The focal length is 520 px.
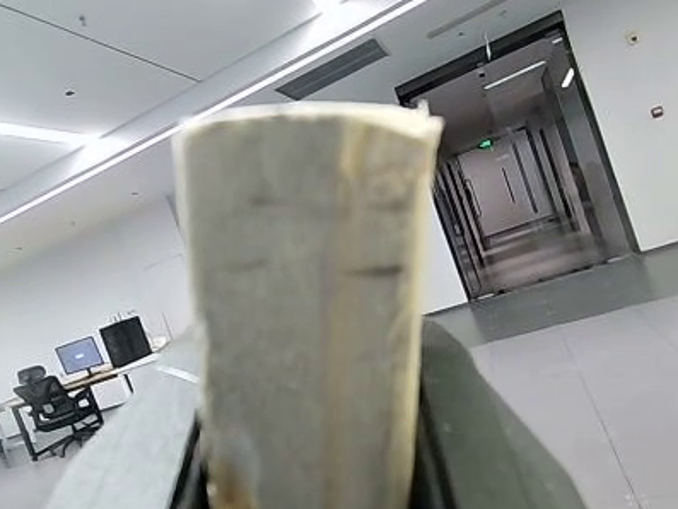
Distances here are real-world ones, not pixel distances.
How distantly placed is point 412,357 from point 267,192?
1.01 inches

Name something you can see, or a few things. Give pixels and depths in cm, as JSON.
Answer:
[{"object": "leg", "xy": [308, 362], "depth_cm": 6.0}]

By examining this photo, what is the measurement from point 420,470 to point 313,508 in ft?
0.045

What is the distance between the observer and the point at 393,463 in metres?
0.061

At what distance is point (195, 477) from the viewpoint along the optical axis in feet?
0.194

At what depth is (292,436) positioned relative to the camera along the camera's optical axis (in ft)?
0.196

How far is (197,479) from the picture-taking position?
0.195ft

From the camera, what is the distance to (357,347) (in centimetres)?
6.0

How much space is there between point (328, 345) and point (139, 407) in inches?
1.10

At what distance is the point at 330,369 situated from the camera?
0.060 metres

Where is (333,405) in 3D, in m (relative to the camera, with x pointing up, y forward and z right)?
(-0.018, 0.060, -0.001)

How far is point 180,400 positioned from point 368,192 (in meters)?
0.037

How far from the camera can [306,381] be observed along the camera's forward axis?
2.35 inches

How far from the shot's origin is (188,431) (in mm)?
63

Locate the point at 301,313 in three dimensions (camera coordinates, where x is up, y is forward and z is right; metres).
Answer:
(-0.007, 0.059, -0.004)
